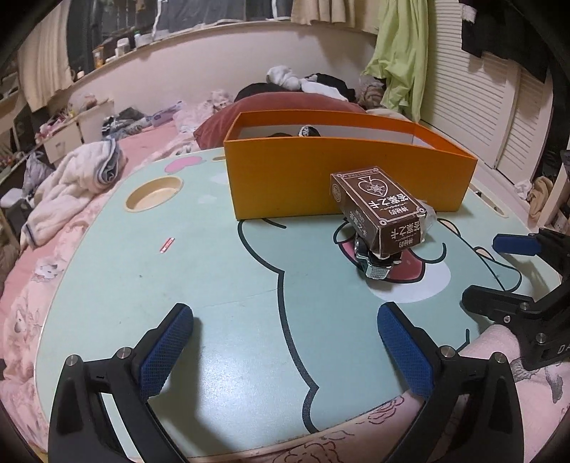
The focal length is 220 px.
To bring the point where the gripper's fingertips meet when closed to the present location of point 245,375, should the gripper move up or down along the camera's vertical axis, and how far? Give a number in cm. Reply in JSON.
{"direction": "down", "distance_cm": 3.1}

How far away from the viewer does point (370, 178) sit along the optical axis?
129mm

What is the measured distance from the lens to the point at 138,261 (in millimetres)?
146

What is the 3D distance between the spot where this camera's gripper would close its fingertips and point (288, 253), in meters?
0.03

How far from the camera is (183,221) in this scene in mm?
179

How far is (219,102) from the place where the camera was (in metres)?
0.97

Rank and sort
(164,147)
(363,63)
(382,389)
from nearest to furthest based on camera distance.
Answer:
(382,389)
(164,147)
(363,63)

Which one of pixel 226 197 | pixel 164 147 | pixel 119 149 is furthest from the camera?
pixel 119 149

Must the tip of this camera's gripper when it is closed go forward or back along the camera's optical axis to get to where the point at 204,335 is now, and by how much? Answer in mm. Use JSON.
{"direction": "back", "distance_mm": 24}

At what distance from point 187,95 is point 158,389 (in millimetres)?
1516

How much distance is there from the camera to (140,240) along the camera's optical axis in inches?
6.40

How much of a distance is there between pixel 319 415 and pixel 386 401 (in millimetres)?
34

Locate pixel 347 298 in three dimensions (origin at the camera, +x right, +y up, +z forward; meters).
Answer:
(0.038, -0.034, 0.122)

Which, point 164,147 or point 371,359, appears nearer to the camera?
point 371,359

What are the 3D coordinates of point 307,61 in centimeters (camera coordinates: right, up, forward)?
(14.5, 110.7, 100.5)

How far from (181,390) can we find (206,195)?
17.8 centimetres

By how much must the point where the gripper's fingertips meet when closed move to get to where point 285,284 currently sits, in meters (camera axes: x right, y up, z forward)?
(0.001, 0.008, 0.001)

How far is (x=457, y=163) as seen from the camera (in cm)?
14.6

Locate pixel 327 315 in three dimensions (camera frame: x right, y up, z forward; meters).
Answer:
(0.024, -0.041, 0.115)

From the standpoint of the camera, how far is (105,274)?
0.13 m

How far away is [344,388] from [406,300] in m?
0.07

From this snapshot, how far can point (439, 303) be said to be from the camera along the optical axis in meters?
0.11

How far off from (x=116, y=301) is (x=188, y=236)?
0.257ft

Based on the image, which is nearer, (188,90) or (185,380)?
(185,380)

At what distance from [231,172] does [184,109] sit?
1.27 m

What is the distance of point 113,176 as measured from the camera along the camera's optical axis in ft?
1.89

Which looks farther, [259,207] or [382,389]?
[259,207]
